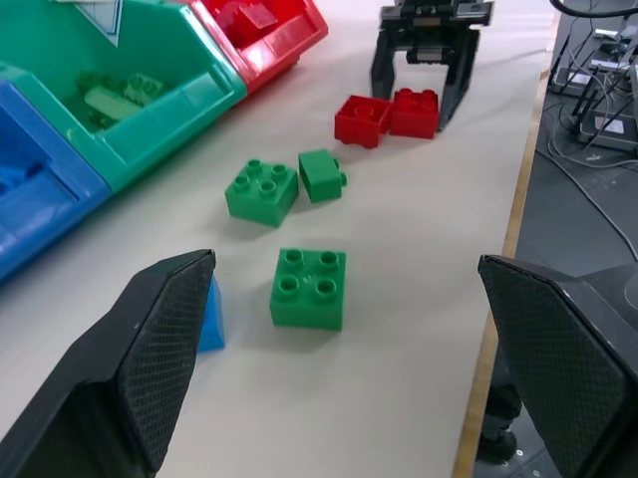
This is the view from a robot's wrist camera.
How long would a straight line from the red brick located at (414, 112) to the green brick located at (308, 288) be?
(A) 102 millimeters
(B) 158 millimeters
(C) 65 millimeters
(B) 158 millimeters
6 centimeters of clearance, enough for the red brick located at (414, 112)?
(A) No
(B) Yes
(B) Yes
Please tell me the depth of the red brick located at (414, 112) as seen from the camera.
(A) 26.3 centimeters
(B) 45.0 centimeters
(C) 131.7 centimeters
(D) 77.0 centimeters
(A) 26.3 centimeters
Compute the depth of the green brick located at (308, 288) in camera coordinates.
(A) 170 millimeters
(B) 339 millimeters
(A) 170 millimeters
